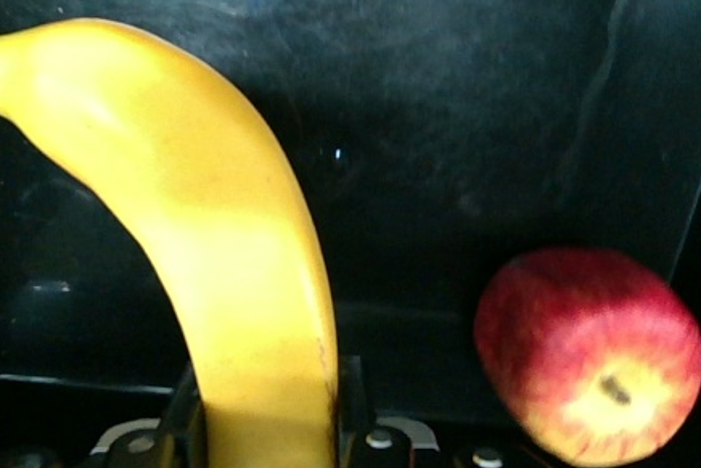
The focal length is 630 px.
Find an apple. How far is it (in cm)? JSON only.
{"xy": [589, 343], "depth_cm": 19.4}
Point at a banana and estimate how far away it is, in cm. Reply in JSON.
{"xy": [139, 119], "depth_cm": 12.8}
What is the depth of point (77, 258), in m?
0.244
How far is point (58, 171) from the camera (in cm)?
23.5
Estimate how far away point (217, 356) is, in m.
0.131
